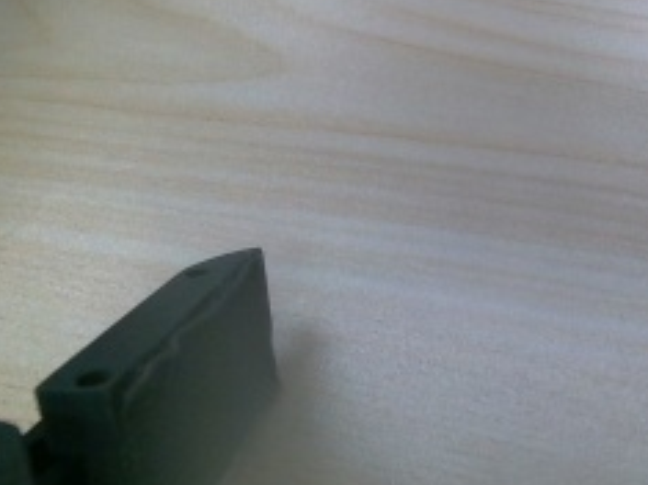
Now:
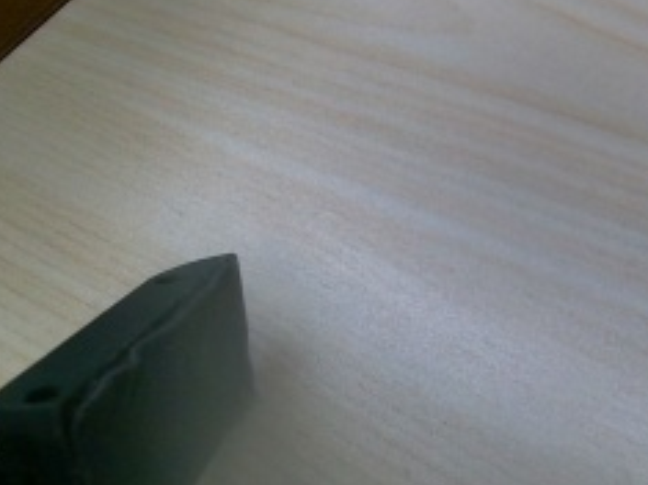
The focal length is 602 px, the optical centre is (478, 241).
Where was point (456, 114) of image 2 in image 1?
[281, 156]
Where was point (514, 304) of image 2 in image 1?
[365, 335]
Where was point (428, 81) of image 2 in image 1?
[248, 128]
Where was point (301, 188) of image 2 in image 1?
[130, 265]
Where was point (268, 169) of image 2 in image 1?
[92, 252]
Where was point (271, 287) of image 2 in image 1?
hidden
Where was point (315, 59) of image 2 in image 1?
[127, 128]
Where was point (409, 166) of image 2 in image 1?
[240, 219]
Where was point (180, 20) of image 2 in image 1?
out of view
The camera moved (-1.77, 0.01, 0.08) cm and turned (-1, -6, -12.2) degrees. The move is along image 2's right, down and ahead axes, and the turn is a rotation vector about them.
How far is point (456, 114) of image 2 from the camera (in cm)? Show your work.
Match in image 1: (281, 156)
Lens distortion: small
With the camera's turn undone = (281, 156) rotated by (1, 6, 12.2) degrees = (370, 115)
Disparity in x = 370 − 456 = -86 px
Pixels from centre = 370 − 478 = -108 px
Depth = (focal length × move right − pixels from centre × move ahead) ÷ disparity = (602 × (-1.77) − (-108) × 0.08) ÷ (-86) = (-1065.54 − (-8.64)) ÷ (-86) = -1056.9 ÷ (-86) = 12.3 cm
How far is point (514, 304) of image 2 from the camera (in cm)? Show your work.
Match in image 1: (365, 335)
Lens distortion: small
With the camera's turn undone = (365, 335) rotated by (1, 6, 12.2) degrees = (413, 304)
Disparity in x = 413 − 514 = -101 px
Pixels from centre = 413 − 478 = -65 px
Depth = (focal length × move right − pixels from centre × move ahead) ÷ disparity = (602 × (-1.77) − (-65) × 0.08) ÷ (-101) = (-1065.54 − (-5.2)) ÷ (-101) = -1060.34 ÷ (-101) = 10.5 cm
